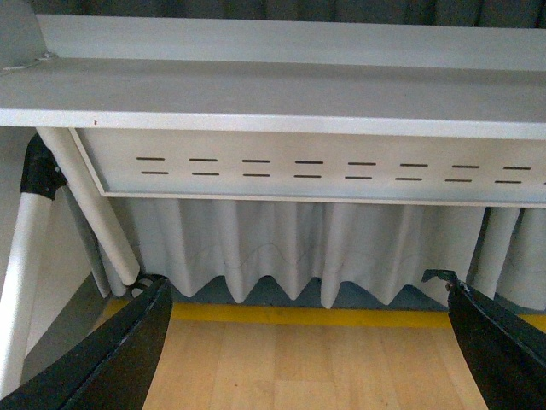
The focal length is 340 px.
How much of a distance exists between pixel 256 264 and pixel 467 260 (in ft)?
1.499

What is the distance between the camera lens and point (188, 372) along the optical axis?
2.292 feet

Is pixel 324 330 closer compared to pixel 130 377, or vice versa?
pixel 130 377

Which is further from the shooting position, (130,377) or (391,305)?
(391,305)

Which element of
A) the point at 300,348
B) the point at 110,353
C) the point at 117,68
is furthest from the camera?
the point at 300,348

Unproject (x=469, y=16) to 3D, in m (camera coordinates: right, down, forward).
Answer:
(0.328, -0.322, 0.562)

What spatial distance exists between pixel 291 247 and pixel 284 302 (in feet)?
0.669

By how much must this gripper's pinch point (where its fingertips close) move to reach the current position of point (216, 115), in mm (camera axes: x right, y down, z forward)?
(-69, -122, 264)

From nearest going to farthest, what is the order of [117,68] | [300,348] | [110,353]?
[110,353]
[117,68]
[300,348]

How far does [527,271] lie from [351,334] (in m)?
0.400

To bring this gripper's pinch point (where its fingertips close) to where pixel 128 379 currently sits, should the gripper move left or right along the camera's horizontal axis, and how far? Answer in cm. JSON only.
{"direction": "left", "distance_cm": 4.1}

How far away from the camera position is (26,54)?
52.6 cm

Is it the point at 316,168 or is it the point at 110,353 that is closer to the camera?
the point at 110,353

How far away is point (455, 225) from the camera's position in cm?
69.5

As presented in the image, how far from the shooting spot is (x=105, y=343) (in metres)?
0.072

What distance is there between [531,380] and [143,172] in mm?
588

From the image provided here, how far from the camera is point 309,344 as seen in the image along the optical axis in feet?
2.506

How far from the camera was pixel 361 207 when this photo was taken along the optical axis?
2.445 feet

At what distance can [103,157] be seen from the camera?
55.7 centimetres

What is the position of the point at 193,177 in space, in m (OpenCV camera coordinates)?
(-0.138, -0.057, 0.591)

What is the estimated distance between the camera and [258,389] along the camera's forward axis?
2.203ft

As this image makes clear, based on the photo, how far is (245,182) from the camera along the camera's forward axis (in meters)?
0.601

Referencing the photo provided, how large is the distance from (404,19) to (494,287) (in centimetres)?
58.6

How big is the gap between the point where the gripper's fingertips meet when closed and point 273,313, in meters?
0.778

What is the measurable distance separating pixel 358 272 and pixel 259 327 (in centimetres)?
27.1

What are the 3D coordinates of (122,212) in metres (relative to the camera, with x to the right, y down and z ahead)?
(-0.323, 0.005, 0.729)

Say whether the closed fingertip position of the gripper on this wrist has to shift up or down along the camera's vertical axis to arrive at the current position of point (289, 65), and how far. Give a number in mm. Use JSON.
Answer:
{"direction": "up", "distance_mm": 266}
